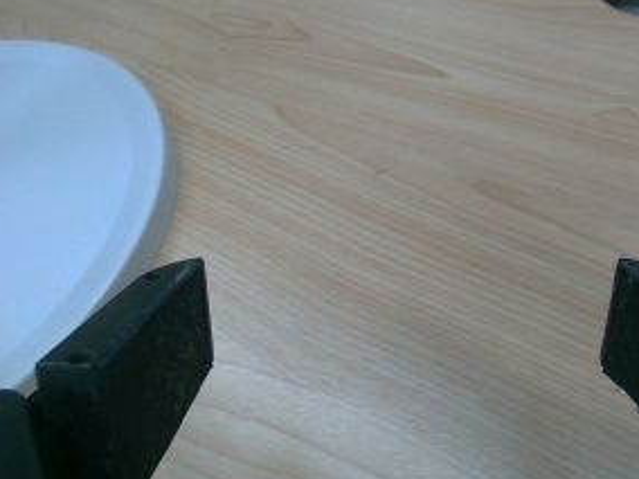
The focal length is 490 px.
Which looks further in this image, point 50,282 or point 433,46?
point 433,46

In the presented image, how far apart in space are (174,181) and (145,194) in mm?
15

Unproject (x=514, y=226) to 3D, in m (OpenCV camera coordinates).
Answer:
(0.066, -0.005, 0.159)

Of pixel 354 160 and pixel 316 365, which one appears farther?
pixel 354 160

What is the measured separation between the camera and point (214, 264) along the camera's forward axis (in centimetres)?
16.9

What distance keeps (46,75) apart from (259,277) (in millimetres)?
145

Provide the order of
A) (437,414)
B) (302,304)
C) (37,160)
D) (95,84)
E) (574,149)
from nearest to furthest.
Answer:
(437,414) → (302,304) → (574,149) → (37,160) → (95,84)

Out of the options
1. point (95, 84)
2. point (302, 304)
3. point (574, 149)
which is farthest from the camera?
point (95, 84)

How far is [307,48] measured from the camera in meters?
0.23

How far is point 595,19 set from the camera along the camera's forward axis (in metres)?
0.22

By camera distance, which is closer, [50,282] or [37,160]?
[50,282]

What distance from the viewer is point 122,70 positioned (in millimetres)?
221

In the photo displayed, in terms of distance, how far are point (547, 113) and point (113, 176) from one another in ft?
0.55

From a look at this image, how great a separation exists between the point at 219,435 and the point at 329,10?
0.21 meters

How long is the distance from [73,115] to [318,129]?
99 mm

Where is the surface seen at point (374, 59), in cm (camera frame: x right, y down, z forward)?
(2.6, -8.2, 22.3)

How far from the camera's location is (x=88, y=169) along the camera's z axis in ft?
0.61

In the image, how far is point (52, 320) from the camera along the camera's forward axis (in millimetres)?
151

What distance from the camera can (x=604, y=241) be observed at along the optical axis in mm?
151

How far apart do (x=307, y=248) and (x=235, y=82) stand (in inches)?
3.98

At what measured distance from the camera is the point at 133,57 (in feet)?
0.82

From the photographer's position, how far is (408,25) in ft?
0.77

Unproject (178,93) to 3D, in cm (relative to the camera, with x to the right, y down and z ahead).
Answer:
(-6.2, -6.5, 22.7)
